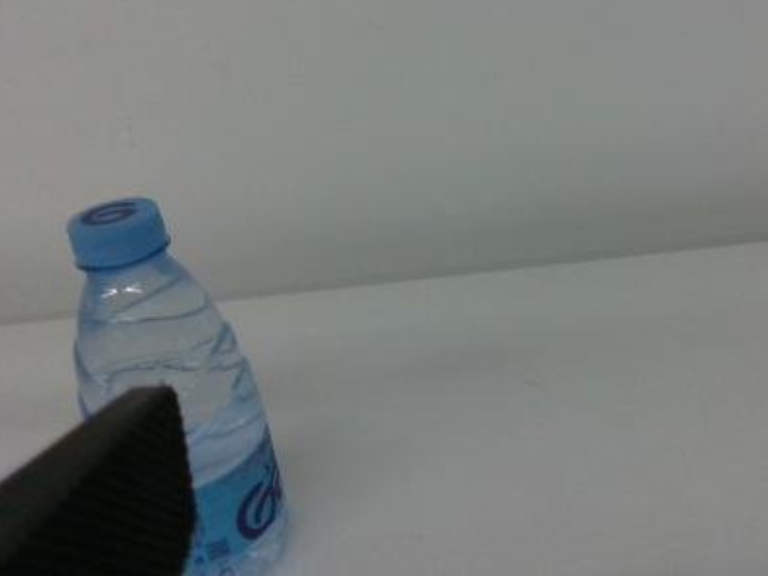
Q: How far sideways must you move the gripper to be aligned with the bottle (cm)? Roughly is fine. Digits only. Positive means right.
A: -12
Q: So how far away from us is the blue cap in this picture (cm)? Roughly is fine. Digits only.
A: 33
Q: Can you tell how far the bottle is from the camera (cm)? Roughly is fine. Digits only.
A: 32
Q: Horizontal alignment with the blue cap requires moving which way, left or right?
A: left
